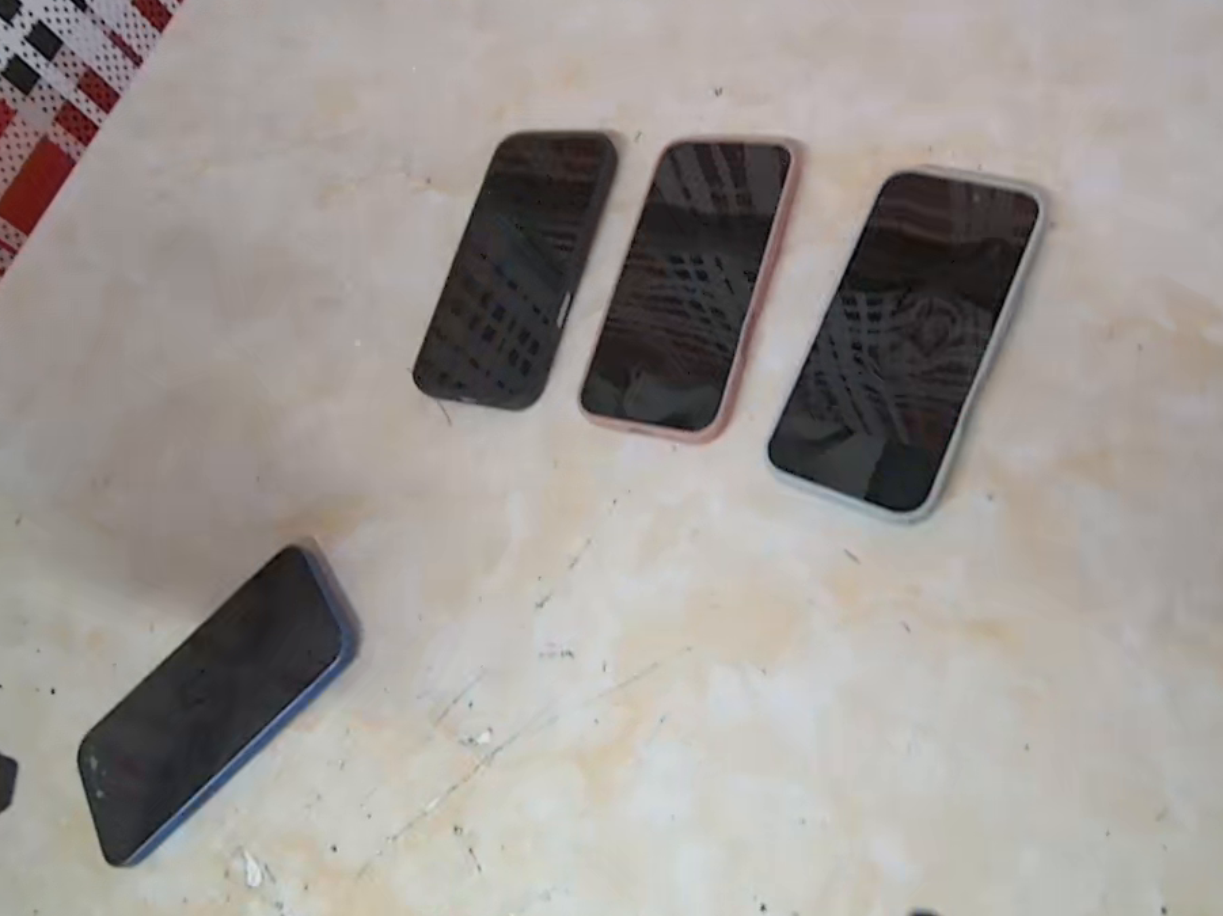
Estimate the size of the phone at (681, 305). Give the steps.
Real size ≈ 14.6 cm
Endpoints: (646, 431), (729, 141)
Apparent size = sqrt((729 - 646)^2 + (431 - 141)^2) = 302 px
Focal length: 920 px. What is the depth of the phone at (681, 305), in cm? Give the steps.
Distance = focal length * real size / apparent size = 920 * 14.6 / 302 = 44.5 cm
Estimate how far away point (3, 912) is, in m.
0.43
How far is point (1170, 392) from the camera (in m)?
0.35
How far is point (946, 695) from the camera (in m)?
0.34
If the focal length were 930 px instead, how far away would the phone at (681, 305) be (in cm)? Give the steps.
Distance = focal length * real size / apparent size = 930 * 14.6 / 302 = 45.0 cm
